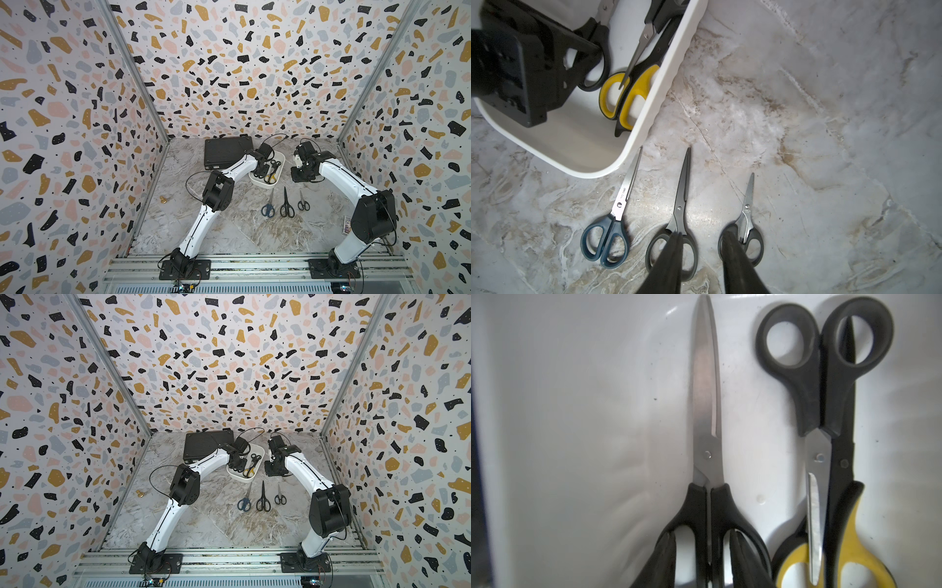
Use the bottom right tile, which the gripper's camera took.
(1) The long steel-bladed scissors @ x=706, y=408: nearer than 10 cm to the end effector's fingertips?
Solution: yes
